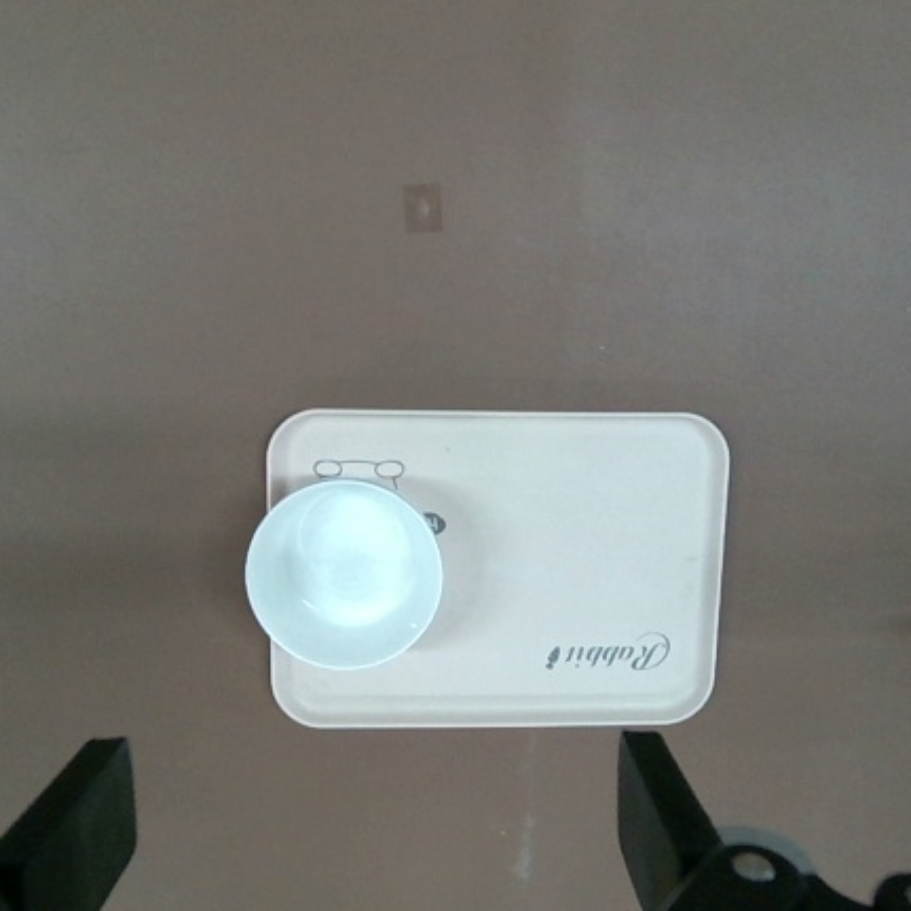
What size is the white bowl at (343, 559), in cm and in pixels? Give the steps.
Actual size ~ 11.9 cm
Opposite edges: (246, 574), (440, 574)
Size in pixels = 440 - 246 = 194 px
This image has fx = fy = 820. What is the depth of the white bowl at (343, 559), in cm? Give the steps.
Distance = focal length * actual size / size in pixels = 820 * 11.9 / 194 = 50.3 cm
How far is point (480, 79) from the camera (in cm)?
51.2
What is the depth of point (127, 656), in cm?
55.9
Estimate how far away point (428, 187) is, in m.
0.52
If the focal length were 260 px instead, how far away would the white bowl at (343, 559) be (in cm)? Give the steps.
Distance = focal length * actual size / size in pixels = 260 * 11.9 / 194 = 15.9 cm
